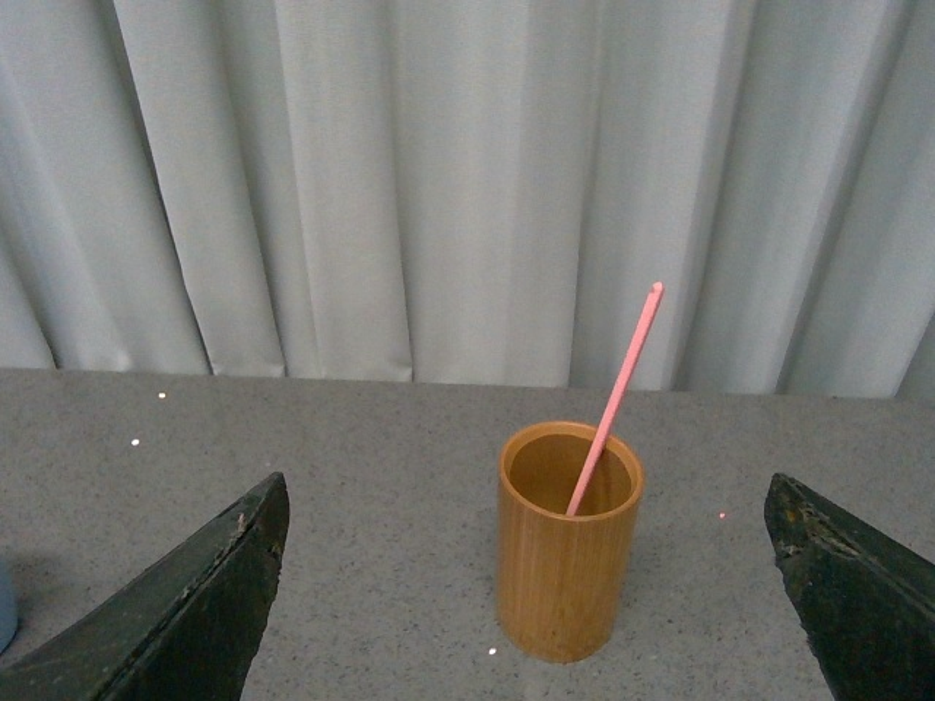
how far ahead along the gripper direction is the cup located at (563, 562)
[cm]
The along-axis distance from the fingertips to the cup located at (563, 562) works out to 14.0 cm.

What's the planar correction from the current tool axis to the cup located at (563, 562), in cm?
For the TCP to aim directly at the cup located at (563, 562), the required in-plane correction is 4.3 cm right and 18.3 cm down.

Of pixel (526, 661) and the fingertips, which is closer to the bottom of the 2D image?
Pixel (526, 661) is nearer the bottom of the 2D image than the fingertips.

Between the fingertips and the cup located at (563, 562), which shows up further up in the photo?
In the photo, the fingertips appear further up.

